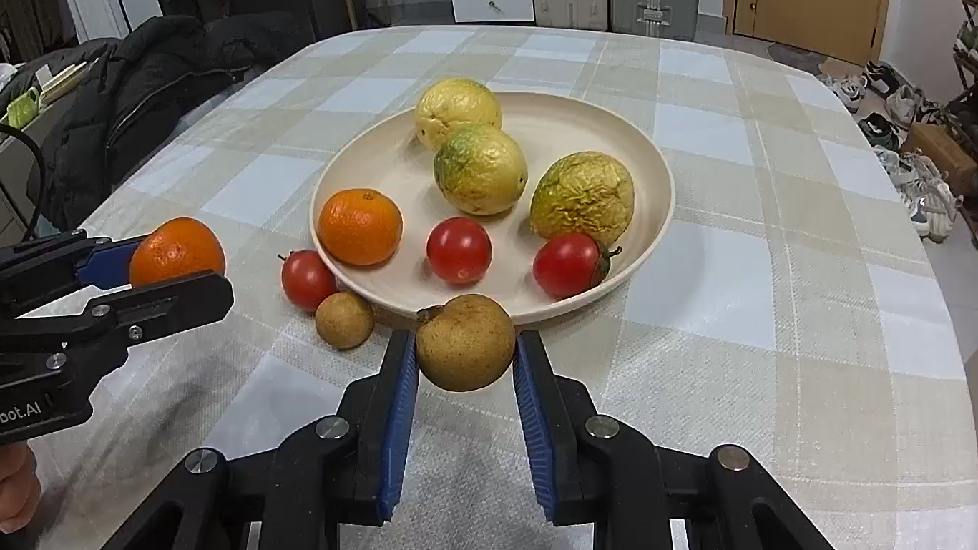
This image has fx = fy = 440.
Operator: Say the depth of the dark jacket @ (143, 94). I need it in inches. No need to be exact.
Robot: 23 in
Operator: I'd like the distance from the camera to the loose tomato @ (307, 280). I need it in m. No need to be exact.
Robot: 0.19 m
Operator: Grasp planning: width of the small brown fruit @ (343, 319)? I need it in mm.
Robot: 25 mm
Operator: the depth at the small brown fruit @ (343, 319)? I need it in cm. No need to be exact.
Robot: 18 cm
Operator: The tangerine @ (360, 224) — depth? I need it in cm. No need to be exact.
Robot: 20 cm
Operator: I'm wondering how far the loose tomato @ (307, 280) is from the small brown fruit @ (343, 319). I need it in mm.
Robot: 31 mm
